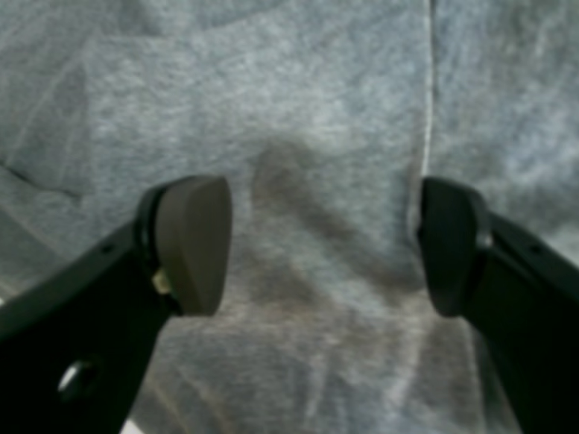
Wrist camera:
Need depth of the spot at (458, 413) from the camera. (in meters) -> about 0.11 meters
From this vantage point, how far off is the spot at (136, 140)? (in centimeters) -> about 16 centimeters
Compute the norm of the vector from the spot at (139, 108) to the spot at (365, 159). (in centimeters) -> about 11 centimeters
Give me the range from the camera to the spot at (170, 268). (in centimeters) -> about 8 centimeters
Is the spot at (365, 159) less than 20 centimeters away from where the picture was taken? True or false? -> true
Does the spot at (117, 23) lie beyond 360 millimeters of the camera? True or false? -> false
